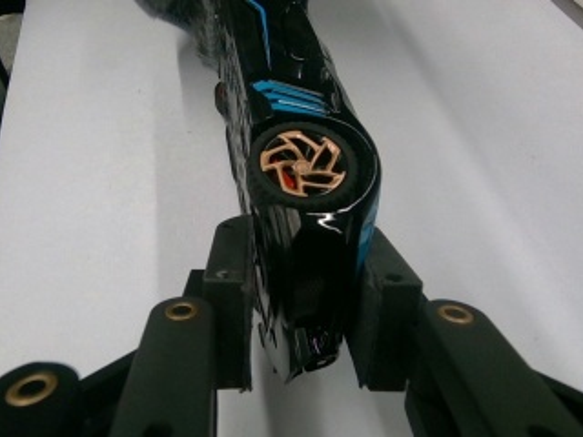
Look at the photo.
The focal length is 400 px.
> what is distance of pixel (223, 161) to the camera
0.163 m
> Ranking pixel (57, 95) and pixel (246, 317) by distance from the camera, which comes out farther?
pixel (57, 95)
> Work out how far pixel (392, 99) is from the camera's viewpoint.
0.183 m
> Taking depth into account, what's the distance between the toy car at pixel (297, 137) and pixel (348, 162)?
0.012 m
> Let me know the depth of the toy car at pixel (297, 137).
0.081 m
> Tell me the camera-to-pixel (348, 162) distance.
0.078 m
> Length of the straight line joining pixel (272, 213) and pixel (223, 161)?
0.095 m
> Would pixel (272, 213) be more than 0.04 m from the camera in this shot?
yes
